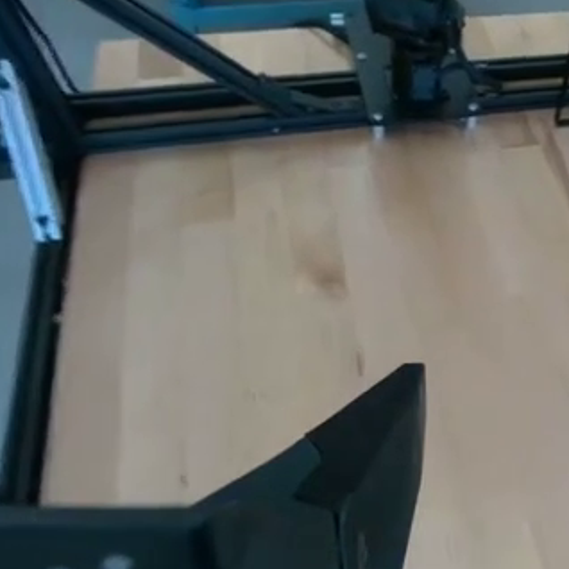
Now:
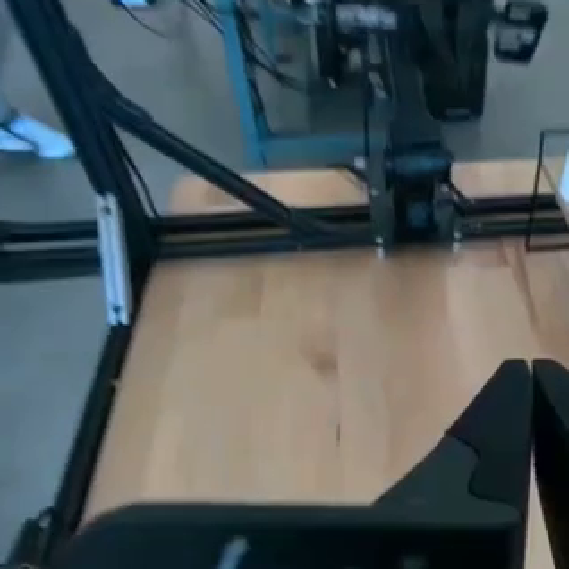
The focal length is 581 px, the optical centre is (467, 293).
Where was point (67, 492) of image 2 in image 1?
[12, 468]
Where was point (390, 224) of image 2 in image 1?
[387, 96]
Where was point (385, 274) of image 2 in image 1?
[388, 161]
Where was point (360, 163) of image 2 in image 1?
[338, 20]
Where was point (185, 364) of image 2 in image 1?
[146, 288]
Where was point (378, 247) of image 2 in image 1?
[375, 127]
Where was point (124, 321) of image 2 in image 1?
[55, 235]
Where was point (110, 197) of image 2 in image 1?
[5, 67]
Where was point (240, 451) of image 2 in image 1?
[236, 397]
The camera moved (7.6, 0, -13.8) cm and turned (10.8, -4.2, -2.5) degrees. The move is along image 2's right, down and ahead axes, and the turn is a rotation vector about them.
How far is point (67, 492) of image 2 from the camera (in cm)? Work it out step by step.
Match in image 1: (12, 468)
Lens distortion: too large to triangulate
Depth ≈ 54.3 cm
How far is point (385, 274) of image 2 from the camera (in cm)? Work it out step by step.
Match in image 1: (388, 161)
Lens distortion: small
Without the rotation = (388, 161) rotated by (-10.8, 4.2, 2.5) degrees = (436, 271)
Parallax in x = 436 - 385 = 51 px
Pixels from centre = 436 - 467 = -31 px
Depth = (focal length · move right - pixels from centre · move ahead) / parallax = (581 · 7.6 - (-31) · (-13.8)) / 51 = (4415.6 - 427.8) / 51 = 3987.8 / 51 = 78.2 cm
